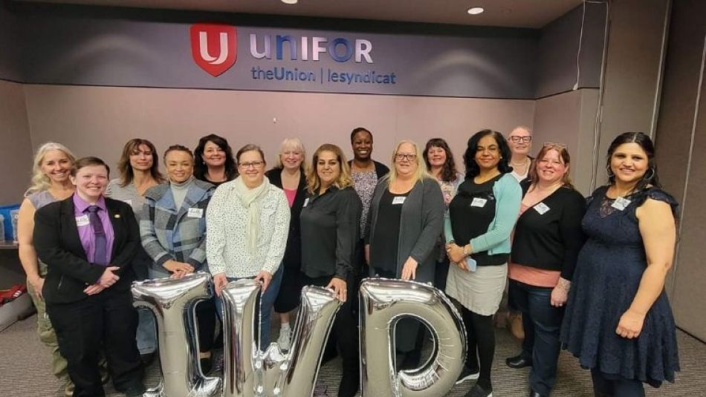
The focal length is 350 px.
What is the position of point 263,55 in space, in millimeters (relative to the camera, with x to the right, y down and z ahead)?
(-986, -1580, 3824)

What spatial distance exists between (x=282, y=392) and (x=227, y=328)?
1.13 feet

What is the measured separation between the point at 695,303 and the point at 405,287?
3.10 meters

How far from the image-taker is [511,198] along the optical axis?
1.81 metres

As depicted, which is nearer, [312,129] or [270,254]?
[270,254]

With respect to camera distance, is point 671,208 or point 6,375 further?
point 6,375

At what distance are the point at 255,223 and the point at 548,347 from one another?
70.2 inches

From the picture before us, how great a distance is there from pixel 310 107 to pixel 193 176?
2002mm

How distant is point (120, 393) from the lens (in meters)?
2.14

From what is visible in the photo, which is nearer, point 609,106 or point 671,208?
point 671,208

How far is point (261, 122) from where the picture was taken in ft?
13.0

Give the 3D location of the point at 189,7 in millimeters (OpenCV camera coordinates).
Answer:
(-1681, -1976, 3578)

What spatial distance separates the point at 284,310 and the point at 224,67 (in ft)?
9.07

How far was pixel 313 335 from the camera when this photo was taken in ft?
4.55

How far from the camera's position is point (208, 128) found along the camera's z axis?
3916 mm

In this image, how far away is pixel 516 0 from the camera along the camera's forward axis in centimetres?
332

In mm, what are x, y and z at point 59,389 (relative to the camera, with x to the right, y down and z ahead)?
(-1852, 1207, 2193)

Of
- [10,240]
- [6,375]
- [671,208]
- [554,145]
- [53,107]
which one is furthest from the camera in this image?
[53,107]

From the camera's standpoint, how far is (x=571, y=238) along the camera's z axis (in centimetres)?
177

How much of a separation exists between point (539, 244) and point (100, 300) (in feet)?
7.79

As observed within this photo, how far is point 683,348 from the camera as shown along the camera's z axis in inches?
109

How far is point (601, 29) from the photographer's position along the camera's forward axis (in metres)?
3.29

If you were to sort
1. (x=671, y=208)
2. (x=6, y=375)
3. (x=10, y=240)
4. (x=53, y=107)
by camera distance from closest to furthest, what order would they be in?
(x=671, y=208) < (x=6, y=375) < (x=10, y=240) < (x=53, y=107)
